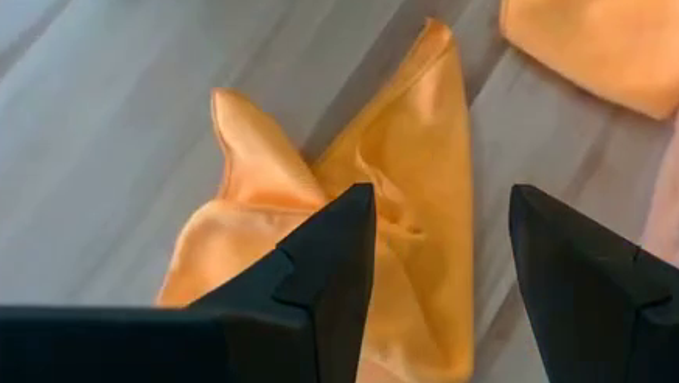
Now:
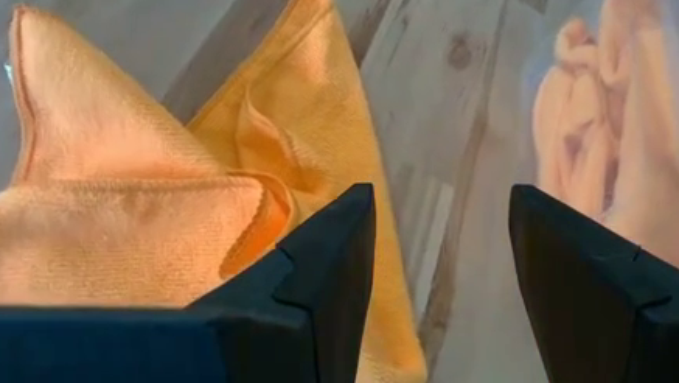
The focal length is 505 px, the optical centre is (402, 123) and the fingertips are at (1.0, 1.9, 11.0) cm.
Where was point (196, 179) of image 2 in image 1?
[308, 208]
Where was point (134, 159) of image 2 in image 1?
[274, 190]
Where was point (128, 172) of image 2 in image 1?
[269, 199]
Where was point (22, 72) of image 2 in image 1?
[218, 128]
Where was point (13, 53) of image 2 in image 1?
[213, 117]
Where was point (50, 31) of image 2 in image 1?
[229, 103]
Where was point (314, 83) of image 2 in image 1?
[423, 121]
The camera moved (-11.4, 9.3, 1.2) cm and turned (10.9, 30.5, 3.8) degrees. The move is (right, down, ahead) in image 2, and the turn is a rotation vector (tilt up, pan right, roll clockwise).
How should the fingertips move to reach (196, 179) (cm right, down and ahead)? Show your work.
Match in image 1: (308, 208)
Lens distortion: small
Without the rotation = (308, 208) rotated by (-10.9, -30.5, -3.8) degrees = (-45, 378)
Shift in x = -45 − 196 = -241 px
Pixels from centre = -45 − 402 = -447 px
Depth = (focal length × move right − pixels from centre × move ahead) / shift = (505 × (-11.4) − (-447) × 1.2) / (-241) = (-5757 − (-536.4)) / (-241) = -5220.6 / (-241) = 21.7 cm
Right of the camera = (x − centre x) × depth / focal length = (196 − 402) × 21.7 / 505 = -8.9 cm
Down from the camera = (y − centre y) × depth / focal length = (179 − 123) × 21.7 / 505 = 2.4 cm
Offset = (right, down, depth) − fingertips = (-8.9, 2.4, 21.7) − (1.0, 1.9, 11.0) = (-9.9, 0.5, 10.7) cm
Between the fingers? no
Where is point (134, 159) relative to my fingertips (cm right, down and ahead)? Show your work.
Match in image 1: (274, 190)
Lens distortion: small
Without the rotation = (274, 190) rotated by (-10.9, -30.5, -3.8) degrees = (-108, 364)
Shift in x = -108 − 134 = -242 px
Pixels from centre = -108 − 402 = -510 px
Depth = (focal length × move right − pixels from centre × move ahead) / shift = (505 × (-11.4) − (-510) × 1.2) / (-242) = (-5757 − (-612)) / (-242) = -5145 / (-242) = 21.3 cm
Right of the camera = (x − centre x) × depth / focal length = (134 − 402) × 21.3 / 505 = -11.3 cm
Down from the camera = (y − centre y) × depth / focal length = (159 − 123) × 21.3 / 505 = 1.5 cm
Offset = (right, down, depth) − fingertips = (-11.3, 1.5, 21.3) − (1.0, 1.9, 11.0) = (-12.3, -0.4, 10.3) cm
Between the fingers? no
